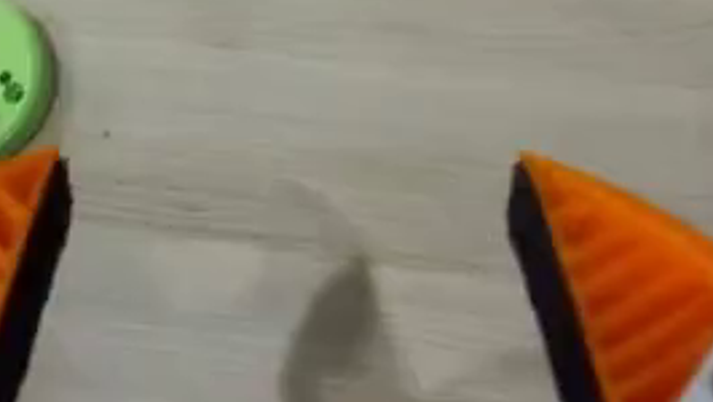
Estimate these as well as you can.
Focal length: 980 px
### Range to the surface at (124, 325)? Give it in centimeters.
43.5 centimeters

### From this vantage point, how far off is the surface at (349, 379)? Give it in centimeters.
42.4 centimeters

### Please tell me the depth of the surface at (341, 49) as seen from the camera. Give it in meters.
0.448 meters

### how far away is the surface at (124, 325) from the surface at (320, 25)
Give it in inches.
6.4 inches

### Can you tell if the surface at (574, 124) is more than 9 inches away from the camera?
Yes

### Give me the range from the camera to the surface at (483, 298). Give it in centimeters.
42.5 centimeters

